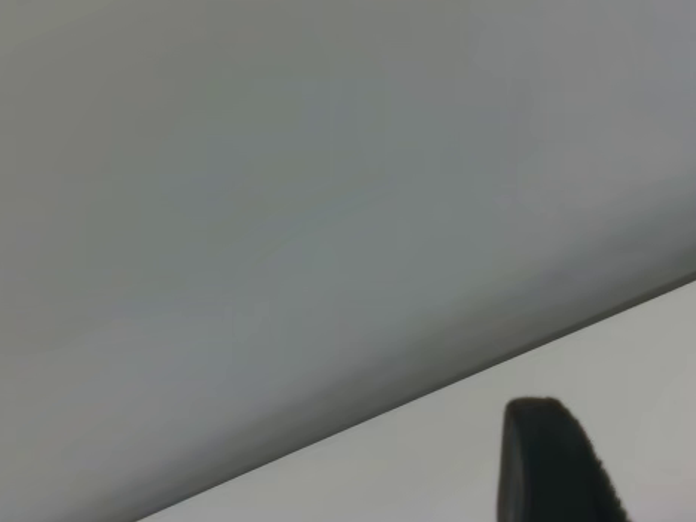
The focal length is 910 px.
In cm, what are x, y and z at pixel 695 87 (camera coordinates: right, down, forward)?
(20.3, -10.2, 54.8)

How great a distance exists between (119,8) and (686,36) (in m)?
0.31

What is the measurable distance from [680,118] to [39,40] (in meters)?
0.37

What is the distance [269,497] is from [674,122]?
0.34 metres

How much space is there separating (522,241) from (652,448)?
0.15 m

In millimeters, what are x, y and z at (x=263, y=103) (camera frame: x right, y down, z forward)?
(-42, -80, 457)

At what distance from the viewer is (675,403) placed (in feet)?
1.74

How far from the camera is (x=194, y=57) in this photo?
42.9cm

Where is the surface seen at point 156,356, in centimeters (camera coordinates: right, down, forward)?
(-11.6, 5.8, 54.7)

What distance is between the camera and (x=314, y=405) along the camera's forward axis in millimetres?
624

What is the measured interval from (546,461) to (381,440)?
489 mm

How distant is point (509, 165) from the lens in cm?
54.0

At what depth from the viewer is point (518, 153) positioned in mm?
536

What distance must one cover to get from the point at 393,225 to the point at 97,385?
0.667 ft

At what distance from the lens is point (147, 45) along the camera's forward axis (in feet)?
1.37

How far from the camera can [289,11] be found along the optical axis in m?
0.43

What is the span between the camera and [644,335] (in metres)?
0.58

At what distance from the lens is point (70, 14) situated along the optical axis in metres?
0.40
